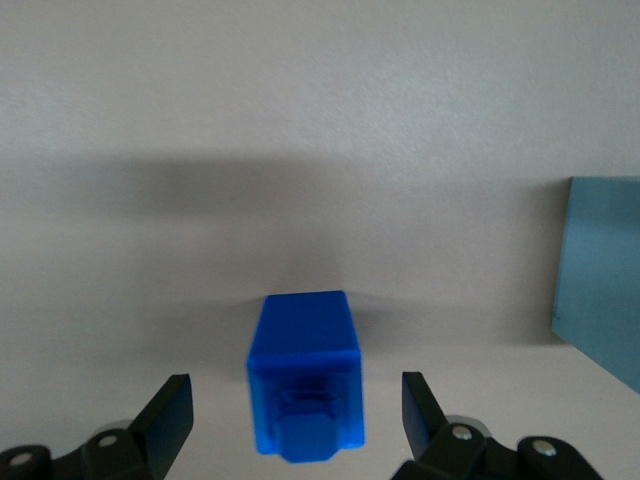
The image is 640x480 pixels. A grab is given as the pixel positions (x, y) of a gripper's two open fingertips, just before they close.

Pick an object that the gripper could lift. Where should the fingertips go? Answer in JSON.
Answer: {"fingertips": [[229, 384], [383, 373]]}

